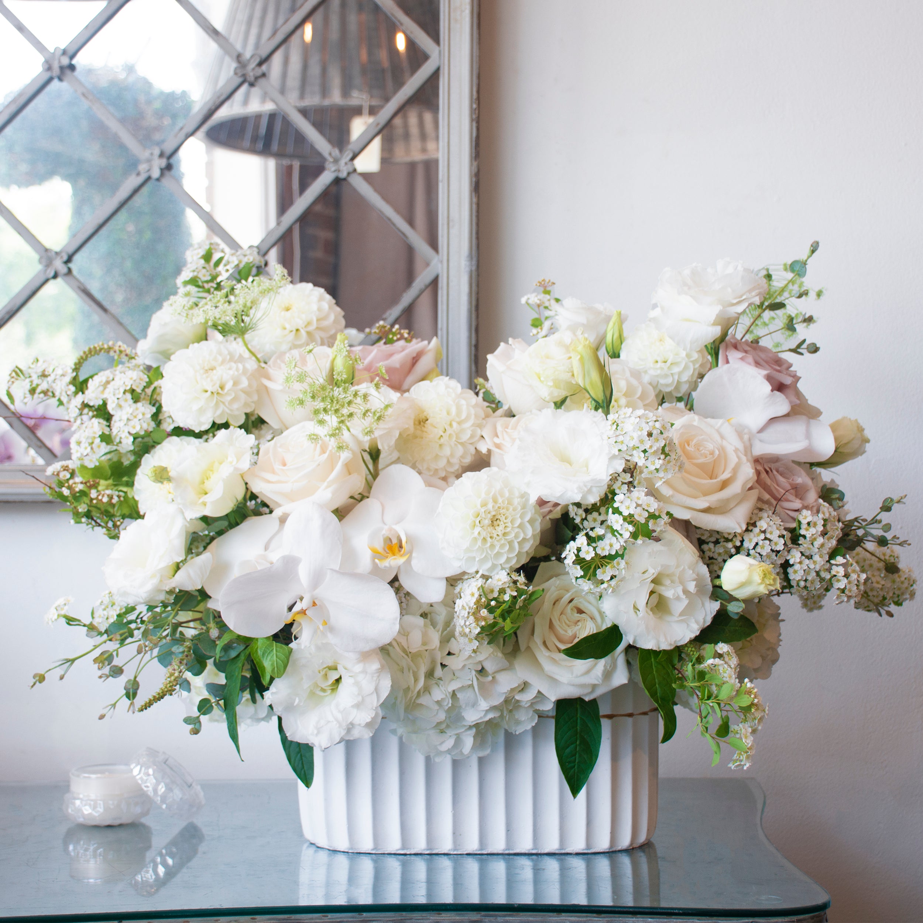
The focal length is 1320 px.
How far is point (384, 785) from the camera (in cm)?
92.2
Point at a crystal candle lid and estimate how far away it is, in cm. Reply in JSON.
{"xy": [167, 783], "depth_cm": 103.7}
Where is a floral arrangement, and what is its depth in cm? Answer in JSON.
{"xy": [460, 514], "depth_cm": 80.0}
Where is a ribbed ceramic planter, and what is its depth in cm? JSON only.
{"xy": [490, 793], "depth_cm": 92.2}
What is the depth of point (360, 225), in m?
1.160
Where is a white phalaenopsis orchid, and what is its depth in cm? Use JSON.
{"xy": [307, 587], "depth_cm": 80.3}
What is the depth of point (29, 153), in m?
1.150
